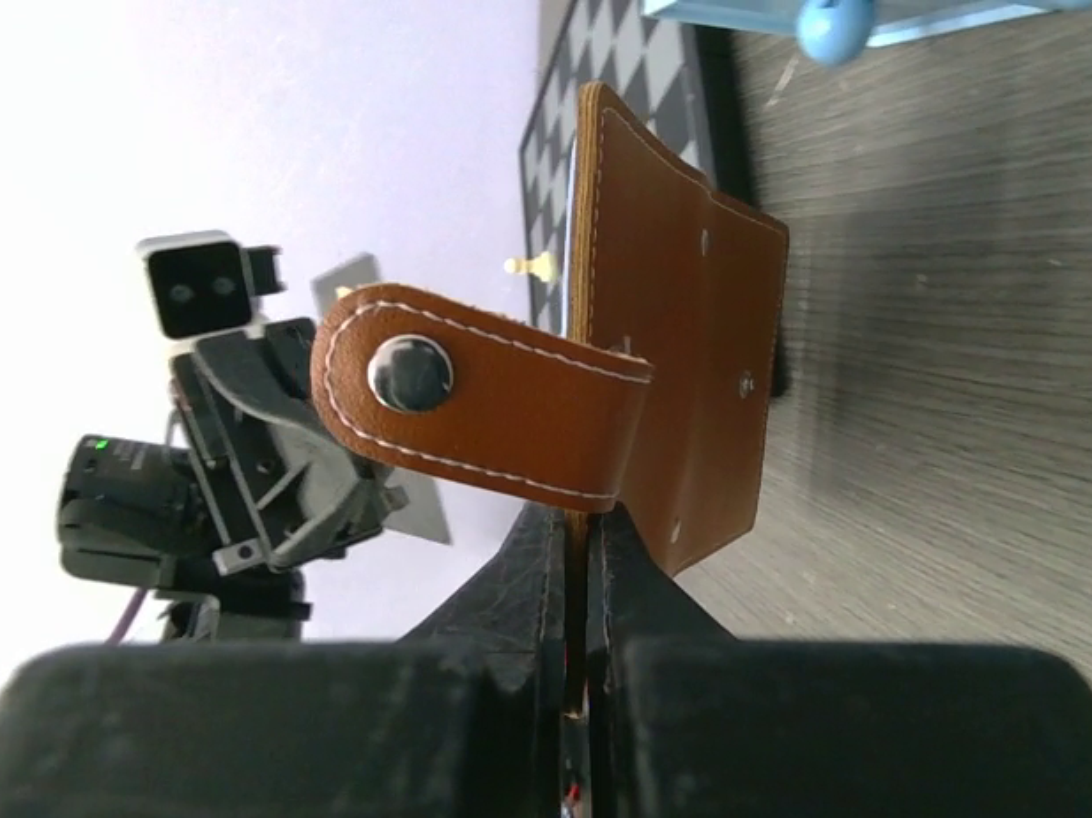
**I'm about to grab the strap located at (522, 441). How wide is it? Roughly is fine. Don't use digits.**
Twenty-two millimetres.

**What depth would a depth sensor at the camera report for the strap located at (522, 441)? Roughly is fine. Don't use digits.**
One hundred two millimetres.

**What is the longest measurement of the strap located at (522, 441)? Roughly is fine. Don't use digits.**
Forty-three millimetres.

